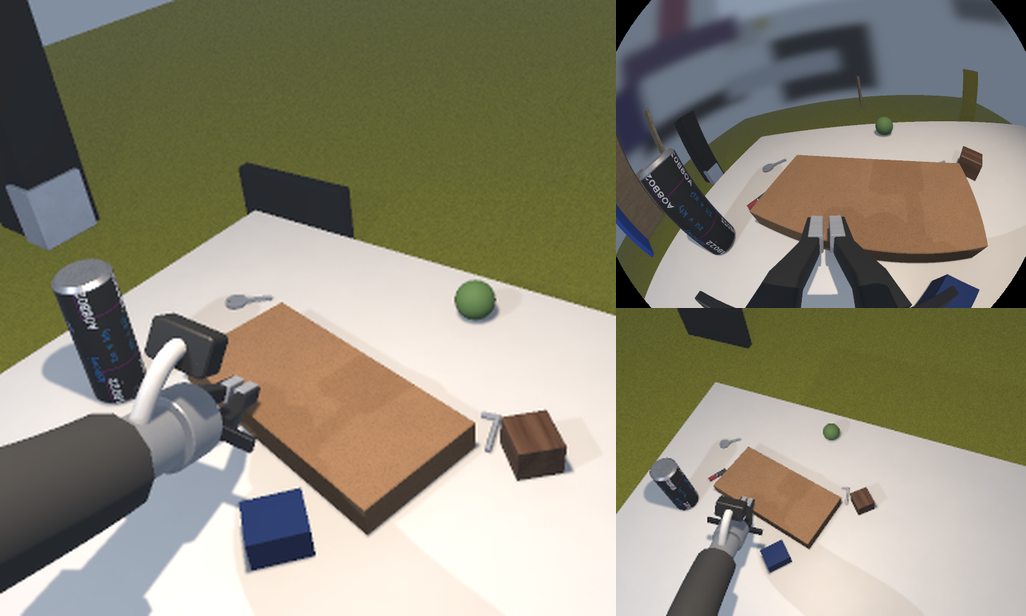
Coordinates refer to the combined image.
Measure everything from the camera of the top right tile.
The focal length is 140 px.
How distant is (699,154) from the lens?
4.569 ft

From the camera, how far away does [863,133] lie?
1.041 ft

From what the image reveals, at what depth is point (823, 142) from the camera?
0.32 meters

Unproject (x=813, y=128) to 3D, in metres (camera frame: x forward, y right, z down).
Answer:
(2.501, -0.142, -0.449)

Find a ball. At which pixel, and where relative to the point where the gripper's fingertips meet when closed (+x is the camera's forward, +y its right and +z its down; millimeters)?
[884, 125], offset (168, 124, -110)

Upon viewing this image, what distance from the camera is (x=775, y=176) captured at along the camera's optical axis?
0.24 metres

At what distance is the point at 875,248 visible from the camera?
0.09 metres

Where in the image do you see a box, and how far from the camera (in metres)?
[880,206], 0.120 metres

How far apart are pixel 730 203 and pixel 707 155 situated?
190.9cm

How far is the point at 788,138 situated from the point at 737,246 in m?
0.30

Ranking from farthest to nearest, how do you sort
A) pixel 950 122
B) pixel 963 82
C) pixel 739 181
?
pixel 963 82 → pixel 950 122 → pixel 739 181

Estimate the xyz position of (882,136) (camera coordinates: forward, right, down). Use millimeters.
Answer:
(287, 134, -38)

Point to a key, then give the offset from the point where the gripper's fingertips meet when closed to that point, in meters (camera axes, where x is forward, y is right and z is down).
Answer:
[771,165], offset (0.171, -0.102, -0.030)

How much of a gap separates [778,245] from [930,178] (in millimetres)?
187

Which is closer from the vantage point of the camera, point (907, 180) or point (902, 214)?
point (902, 214)

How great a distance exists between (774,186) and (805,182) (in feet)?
0.14

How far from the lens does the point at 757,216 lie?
14.0cm

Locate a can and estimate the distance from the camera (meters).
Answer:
(686, 203), 0.086 meters

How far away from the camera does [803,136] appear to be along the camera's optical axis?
366 millimetres

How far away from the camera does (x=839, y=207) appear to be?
0.13 m

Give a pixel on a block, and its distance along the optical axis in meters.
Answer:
(970, 162), 0.124 meters

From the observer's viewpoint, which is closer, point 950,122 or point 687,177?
point 687,177
